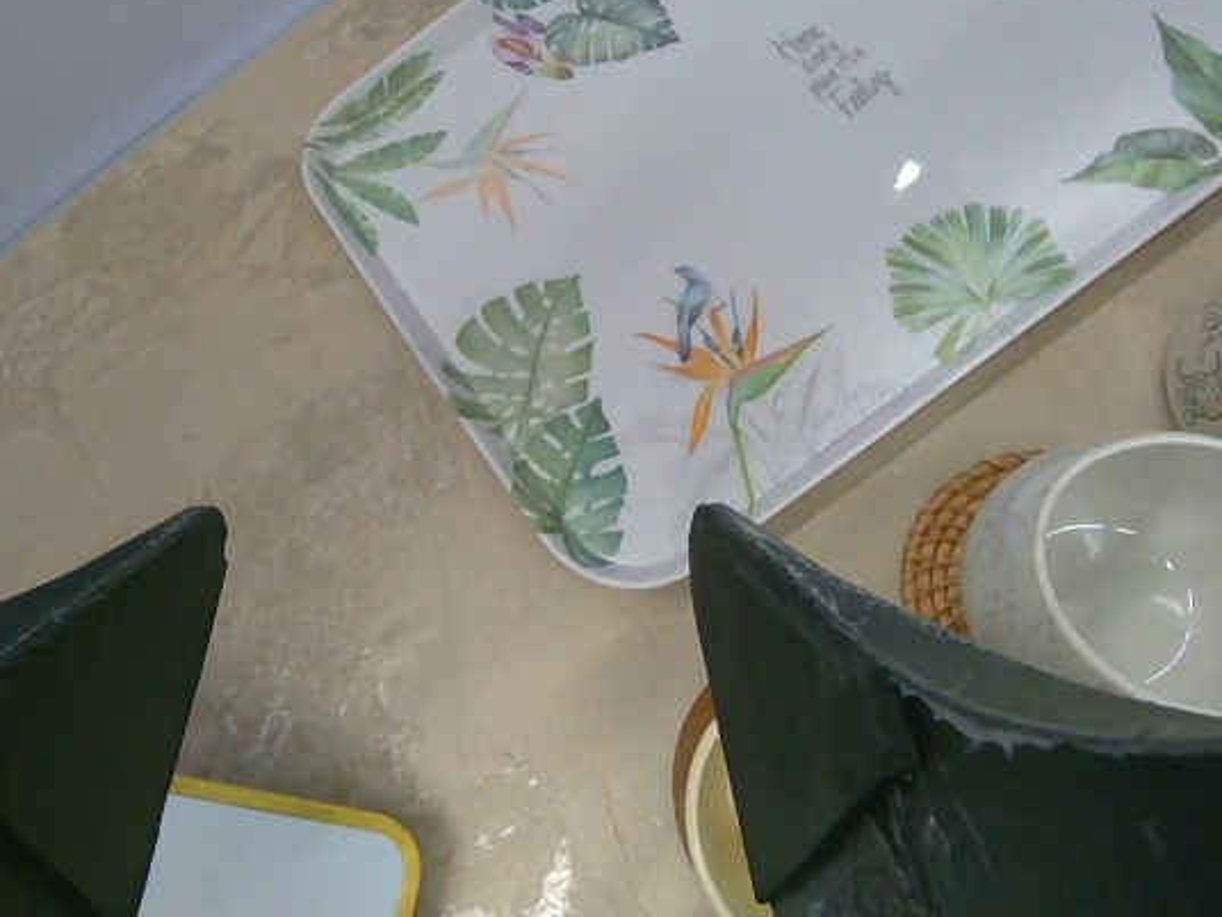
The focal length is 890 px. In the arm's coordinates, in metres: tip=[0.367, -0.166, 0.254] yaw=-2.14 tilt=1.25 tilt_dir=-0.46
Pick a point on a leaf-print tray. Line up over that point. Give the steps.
Leaf-print tray: pixel (744, 163)
Going straight down, the gripper lands at: (648, 660)
Offset right in the image ≈ 0.060 m
Offset up in the image ≈ 0.216 m
Image right, in the arm's axes = (cos(yaw), sin(yaw)) = (cos(-2.14), sin(-2.14)) = (-0.539, -0.842)
Image up, in the arm's axes = (-sin(yaw), cos(yaw)) = (0.842, -0.539)
Move = offset right * image right + offset up * image up = 0.060 * (-0.539, -0.842) + 0.216 * (0.842, -0.539) = (0.150, -0.167) m
Goal = tip + move = (0.367, -0.166) + (0.150, -0.167) = (0.517, -0.333) m
Distance to move = sqrt(0.150^2 + (-0.167)^2) = 0.224 m
Lined up before the move (within 0.02 m)? 0.224 >= 0.02, so no
